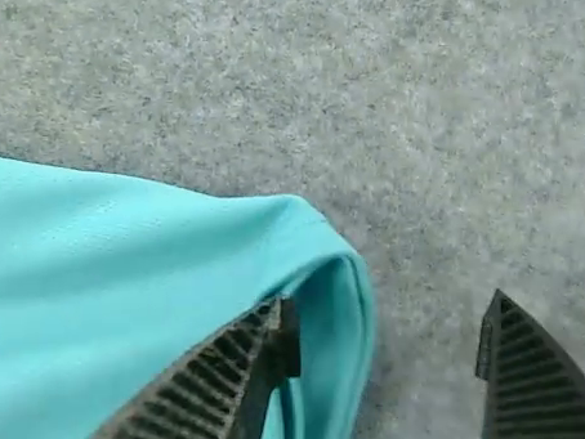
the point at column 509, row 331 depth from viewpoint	114 millimeters
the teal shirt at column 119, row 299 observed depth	167 millimeters
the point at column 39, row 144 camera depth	200 millimeters
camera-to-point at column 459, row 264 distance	181 millimeters
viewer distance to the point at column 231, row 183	191 millimeters
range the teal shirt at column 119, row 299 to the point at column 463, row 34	137 millimeters
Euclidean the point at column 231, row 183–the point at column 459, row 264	77 millimeters
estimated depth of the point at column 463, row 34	193 millimeters
